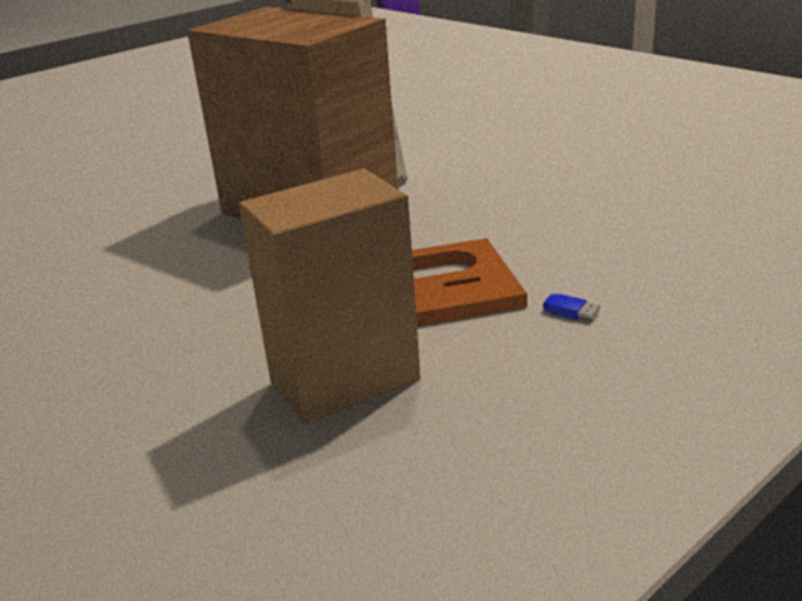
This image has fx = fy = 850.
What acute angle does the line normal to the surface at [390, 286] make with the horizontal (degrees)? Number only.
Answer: 0
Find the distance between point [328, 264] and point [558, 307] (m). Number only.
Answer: 0.174
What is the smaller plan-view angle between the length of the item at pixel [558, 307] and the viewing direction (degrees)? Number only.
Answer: 56
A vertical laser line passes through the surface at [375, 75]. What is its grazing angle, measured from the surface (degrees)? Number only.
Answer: 0
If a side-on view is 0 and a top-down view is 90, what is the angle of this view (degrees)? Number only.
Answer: 30
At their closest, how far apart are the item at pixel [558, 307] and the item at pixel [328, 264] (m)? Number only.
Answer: 0.101
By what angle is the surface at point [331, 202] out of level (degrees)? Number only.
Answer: 0
